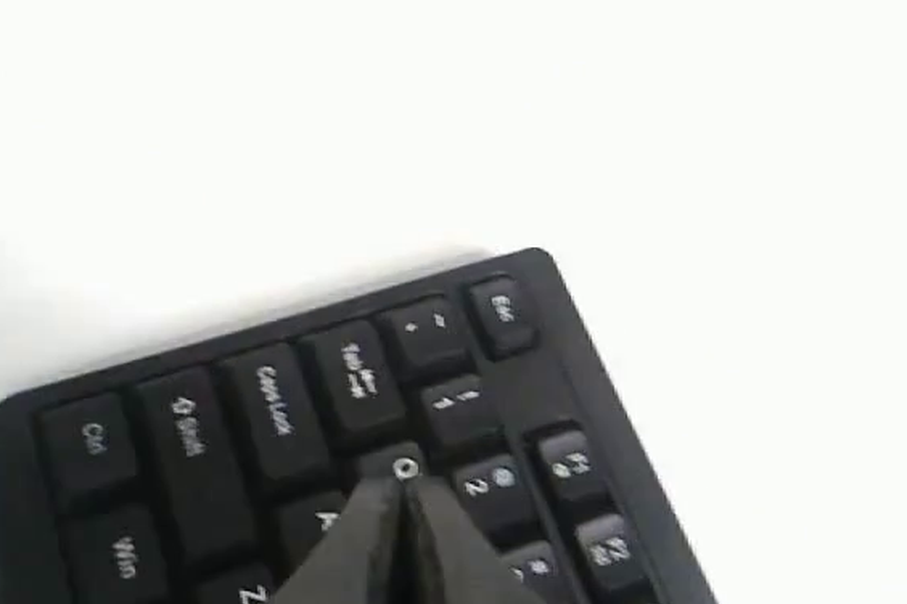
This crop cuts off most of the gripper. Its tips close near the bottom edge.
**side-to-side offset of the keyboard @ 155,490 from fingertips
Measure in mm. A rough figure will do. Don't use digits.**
left forty-nine millimetres

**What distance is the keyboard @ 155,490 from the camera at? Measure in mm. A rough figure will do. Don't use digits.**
one hundred sixty-two millimetres

